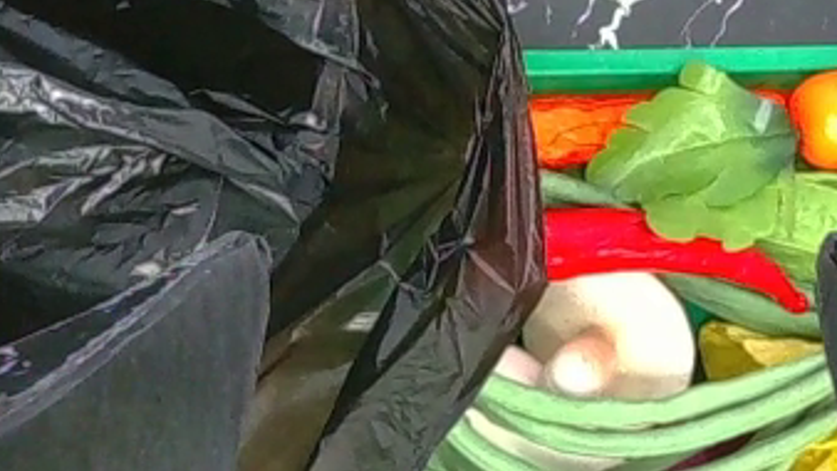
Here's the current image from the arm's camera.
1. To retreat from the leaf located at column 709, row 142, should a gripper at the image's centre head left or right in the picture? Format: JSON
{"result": "left"}
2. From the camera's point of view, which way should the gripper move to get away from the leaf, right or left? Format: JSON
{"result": "left"}
